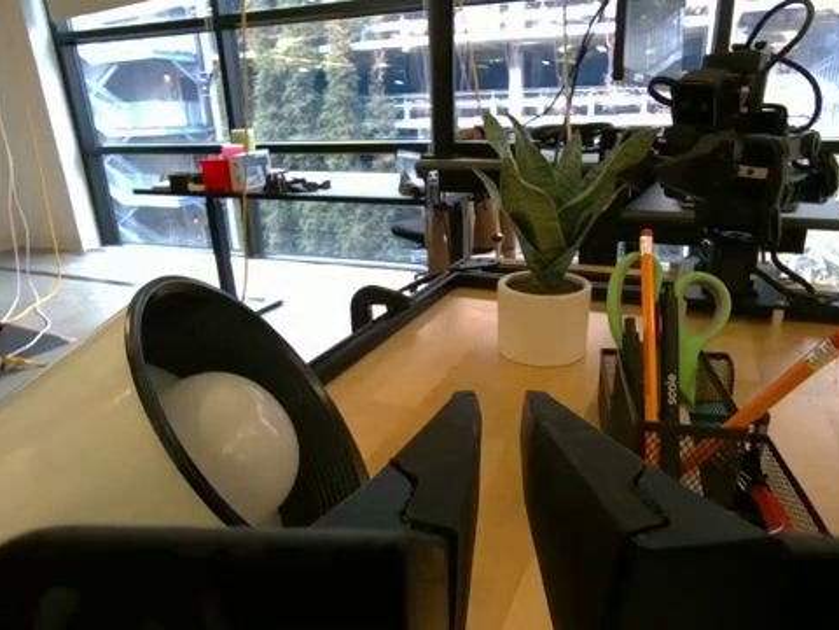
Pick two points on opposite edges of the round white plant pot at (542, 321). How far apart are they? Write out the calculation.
Real size ≈ 9.0 cm
Edge pixels: (499, 319), (588, 319)
Size in the image = 588 - 499 = 89 px
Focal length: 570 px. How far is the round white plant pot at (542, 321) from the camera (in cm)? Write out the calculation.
Distance from the camera = focal length × real size / size in the image = 570 × 9.0 / 89 = 57.6 cm
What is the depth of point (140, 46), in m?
3.500
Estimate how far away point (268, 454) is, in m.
0.175
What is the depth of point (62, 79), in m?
3.686
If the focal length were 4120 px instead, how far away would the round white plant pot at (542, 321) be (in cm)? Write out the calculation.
Distance from the camera = focal length × real size / size in the image = 4120 × 9.0 / 89 = 416.6 cm
